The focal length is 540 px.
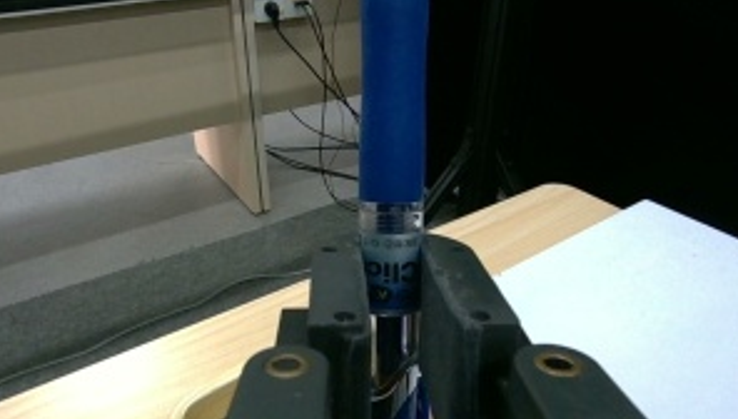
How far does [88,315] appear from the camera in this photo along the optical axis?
1.387 metres

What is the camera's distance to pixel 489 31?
1.292 m

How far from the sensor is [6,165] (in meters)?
1.325

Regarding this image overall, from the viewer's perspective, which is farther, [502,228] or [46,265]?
[46,265]

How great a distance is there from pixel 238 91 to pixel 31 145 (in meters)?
0.572

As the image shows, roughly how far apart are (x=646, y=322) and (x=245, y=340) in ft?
0.942

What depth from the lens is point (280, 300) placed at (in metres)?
0.431

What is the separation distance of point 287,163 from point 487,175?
939mm

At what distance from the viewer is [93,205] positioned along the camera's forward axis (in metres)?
1.877

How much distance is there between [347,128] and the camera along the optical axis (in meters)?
2.206

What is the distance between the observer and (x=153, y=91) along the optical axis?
1468mm

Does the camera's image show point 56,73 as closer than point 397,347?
No

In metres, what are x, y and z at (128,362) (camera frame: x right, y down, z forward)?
(-0.169, 0.108, 0.366)

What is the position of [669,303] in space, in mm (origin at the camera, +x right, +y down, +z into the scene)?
(221, 69, 404)

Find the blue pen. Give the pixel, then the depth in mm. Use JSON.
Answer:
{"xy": [392, 103], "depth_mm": 91}

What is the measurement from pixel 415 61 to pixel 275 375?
5.3cm

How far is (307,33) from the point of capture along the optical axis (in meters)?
1.629

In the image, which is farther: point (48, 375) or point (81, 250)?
point (81, 250)
